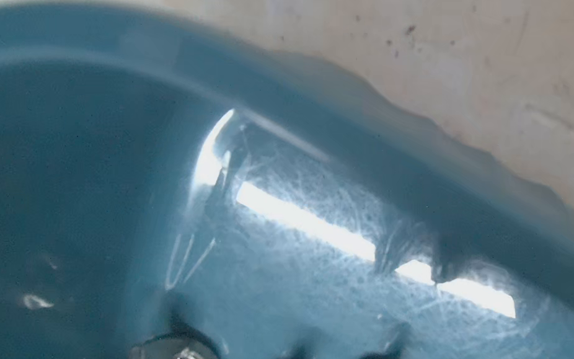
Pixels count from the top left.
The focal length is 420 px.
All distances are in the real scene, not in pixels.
<question>Please determine how far apart the spot at pixel <403, 98> and the spot at pixel <300, 317> are.</question>
<answer>approx. 75 mm</answer>
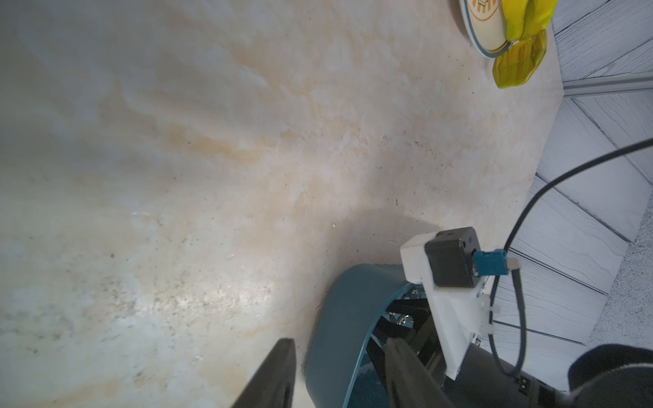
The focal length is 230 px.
<question>Please determine how far apart the spot at pixel <216, 291> and the spot at pixel <292, 310> are.</question>
<answer>approx. 71 mm</answer>
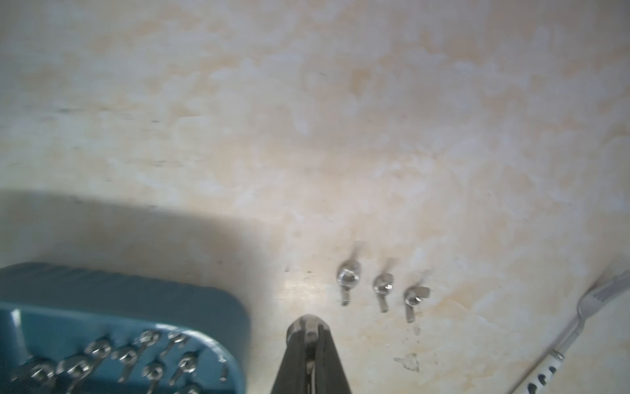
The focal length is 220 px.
<question>Please determine how far apart the spot at pixel <176, 100> and the spot at pixel <424, 221> are.</question>
<answer>approx. 221 mm</answer>
